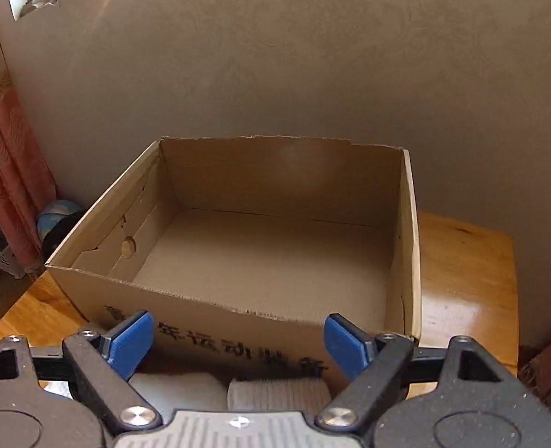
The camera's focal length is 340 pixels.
The depth of point x=72, y=195 is 42.2 in.
Of point x=185, y=221 and point x=231, y=339, the one in front from the camera's view is point x=231, y=339.
The camera's distance to point x=87, y=179 comes out to 37.9 in.
Straight-line distance, point x=132, y=169 to point x=30, y=443: 14.2 in.
Point x=30, y=443 appears at a camera distance of 1.4 in.
